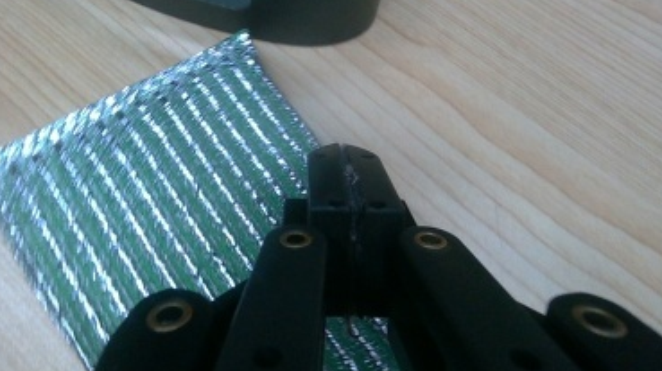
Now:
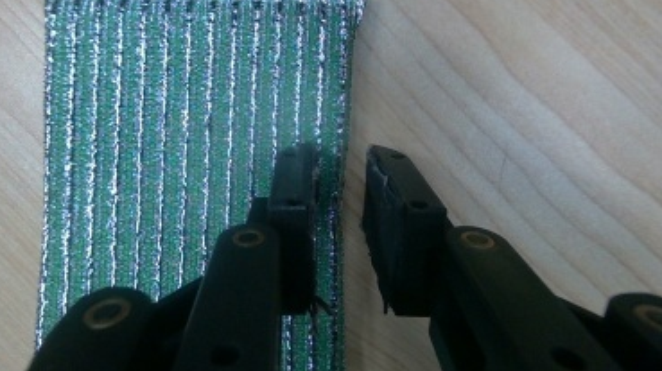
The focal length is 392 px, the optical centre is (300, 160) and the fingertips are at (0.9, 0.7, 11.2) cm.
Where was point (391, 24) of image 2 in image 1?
[378, 99]
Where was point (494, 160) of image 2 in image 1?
[487, 207]
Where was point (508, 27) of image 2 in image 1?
[471, 100]
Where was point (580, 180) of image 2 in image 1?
[563, 221]
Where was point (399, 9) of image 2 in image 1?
[382, 88]
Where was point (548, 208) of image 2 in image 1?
[541, 246]
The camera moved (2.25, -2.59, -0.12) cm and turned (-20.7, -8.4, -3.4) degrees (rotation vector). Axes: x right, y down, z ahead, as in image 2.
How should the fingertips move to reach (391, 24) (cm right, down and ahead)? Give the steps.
Match in image 1: (378, 99)
Lens distortion: small
Corrected for the turn = (378, 99) rotated by (20.7, 8.4, 3.4) degrees = (465, -61)
Shift in y = -61 − 24 = -85 px
Pixels from centre = -61 − 160 = -221 px
Depth = (focal length × move down − pixels from centre × move ahead) / shift = (392 × (-2.59) − (-221) × (-0.12)) / (-85) = (-1015.28 − 26.52) / (-85) = -1041.8 / (-85) = 12.3 cm
Right of the camera = (x − centre x) × depth / focal length = (391 − 300) × 12.3 / 392 = 2.9 cm
Down from the camera = (y − centre y) × depth / focal length = (24 − 160) × 12.3 / 392 = -4.3 cm
Offset = (right, down, depth) − fingertips = (2.9, -4.3, 12.3) − (0.9, 0.7, 11.2) = (2.0, -5.0, 1.1) cm
Would the fingertips close on that exact spot? no
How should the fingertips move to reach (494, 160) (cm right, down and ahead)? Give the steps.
Match in image 1: (487, 207)
Lens distortion: small
Corrected for the turn = (487, 207) rotated by (20.7, 8.4, 3.4) degrees = (569, 75)
Shift in y = 75 − 160 = -85 px
Pixels from centre = 75 − 160 = -85 px
Depth = (focal length × move down − pixels from centre × move ahead) / shift = (392 × (-2.59) − (-85) × (-0.12)) / (-85) = (-1015.28 − 10.2) / (-85) = -1025.48 / (-85) = 12.1 cm
Right of the camera = (x − centre x) × depth / focal length = (494 − 300) × 12.1 / 392 = 6.0 cm
Down from the camera = (y − centre y) × depth / focal length = (160 − 160) × 12.1 / 392 = 0.0 cm
Offset = (right, down, depth) − fingertips = (6.0, 0.0, 12.1) − (0.9, 0.7, 11.2) = (5.1, -0.7, 0.9) cm
Would the fingertips close on that exact spot? no
